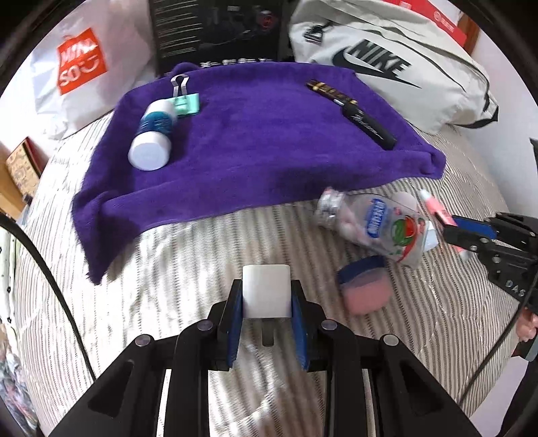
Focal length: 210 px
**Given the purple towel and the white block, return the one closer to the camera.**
The white block

